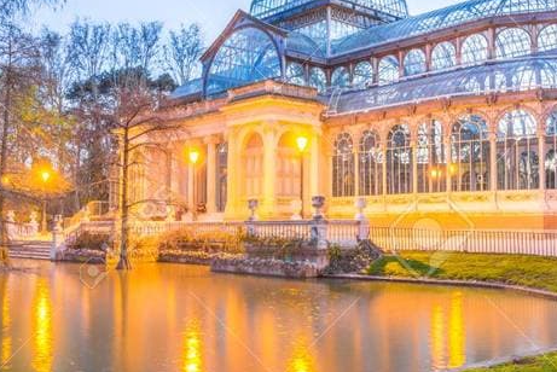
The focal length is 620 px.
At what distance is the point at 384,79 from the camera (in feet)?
111

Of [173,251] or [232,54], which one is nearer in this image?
[173,251]

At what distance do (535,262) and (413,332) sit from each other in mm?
9032

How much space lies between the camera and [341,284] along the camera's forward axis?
18.4 meters

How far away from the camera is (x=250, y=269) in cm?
2181

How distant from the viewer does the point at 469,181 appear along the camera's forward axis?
26572mm

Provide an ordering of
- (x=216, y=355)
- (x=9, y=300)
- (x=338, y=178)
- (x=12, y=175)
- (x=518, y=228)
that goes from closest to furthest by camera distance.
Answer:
(x=216, y=355), (x=9, y=300), (x=12, y=175), (x=518, y=228), (x=338, y=178)

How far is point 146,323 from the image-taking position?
36.7 ft

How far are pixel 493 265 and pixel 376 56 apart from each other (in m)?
18.5

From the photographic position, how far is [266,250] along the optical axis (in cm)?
2230

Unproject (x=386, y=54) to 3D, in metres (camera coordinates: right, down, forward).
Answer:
(5.83, -7.09, 33.74)

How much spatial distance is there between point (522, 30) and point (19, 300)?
25.4 metres

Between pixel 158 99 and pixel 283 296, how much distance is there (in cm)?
1682

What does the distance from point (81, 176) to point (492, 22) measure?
27.0m

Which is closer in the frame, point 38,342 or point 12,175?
point 38,342

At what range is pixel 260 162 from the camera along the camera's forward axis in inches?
1251

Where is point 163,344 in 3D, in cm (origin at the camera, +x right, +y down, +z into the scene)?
(-173, 239, 923)

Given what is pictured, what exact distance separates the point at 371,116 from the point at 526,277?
14.4 metres

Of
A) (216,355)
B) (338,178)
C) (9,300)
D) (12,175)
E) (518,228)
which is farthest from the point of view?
(338,178)

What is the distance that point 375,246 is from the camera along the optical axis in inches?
845

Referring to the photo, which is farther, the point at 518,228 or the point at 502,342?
the point at 518,228

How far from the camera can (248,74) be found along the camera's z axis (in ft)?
111

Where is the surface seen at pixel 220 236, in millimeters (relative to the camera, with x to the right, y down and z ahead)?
(-2371, 2057, 25225)
